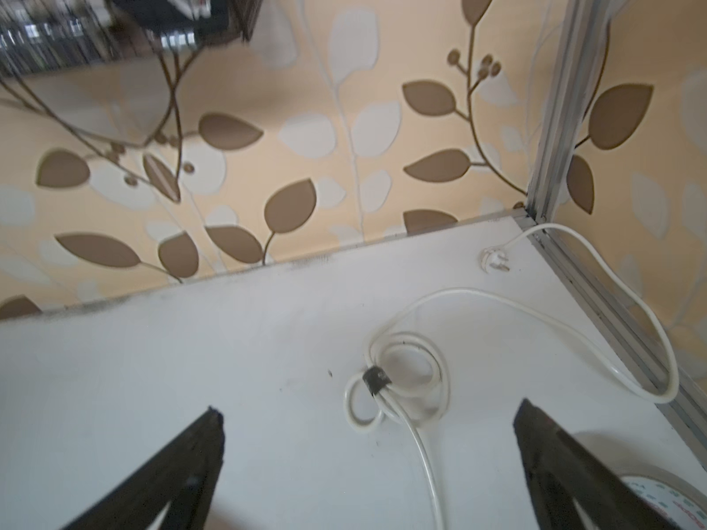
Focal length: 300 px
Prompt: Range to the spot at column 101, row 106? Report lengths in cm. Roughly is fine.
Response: Roughly 39 centimeters.

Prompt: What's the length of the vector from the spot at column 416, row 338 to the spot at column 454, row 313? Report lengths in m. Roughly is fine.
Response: About 0.06 meters.

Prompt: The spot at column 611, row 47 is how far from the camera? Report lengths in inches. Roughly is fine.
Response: The spot at column 611, row 47 sits about 12 inches away.

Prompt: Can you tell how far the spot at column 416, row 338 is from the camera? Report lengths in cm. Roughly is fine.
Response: It's about 38 centimeters away.

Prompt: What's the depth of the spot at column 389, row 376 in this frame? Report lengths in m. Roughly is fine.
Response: I'd estimate 0.35 meters.

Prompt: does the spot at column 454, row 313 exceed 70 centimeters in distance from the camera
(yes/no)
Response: no

